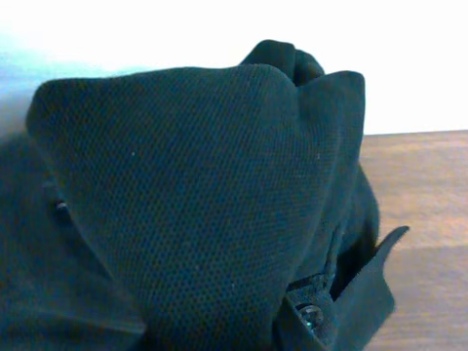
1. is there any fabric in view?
Yes, dark textured fabric fills much of the view.
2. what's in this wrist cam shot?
A close-up of a dark, textured garment bunched up, with what looks like a button near the bottom and a wood-look surface and bright white area behind it.
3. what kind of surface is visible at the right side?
brown wood-look surface
